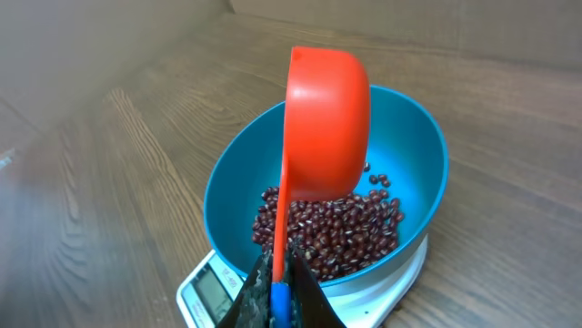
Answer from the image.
Right now, the white scale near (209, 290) is two hundred one millimetres from the gripper tips.
For the fingers to line up with the bowl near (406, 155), the hand should shift ninety millimetres right.
In the pointing direction, the distance still to close between the jaws and the bowl is one hundred thirty-eight millimetres.
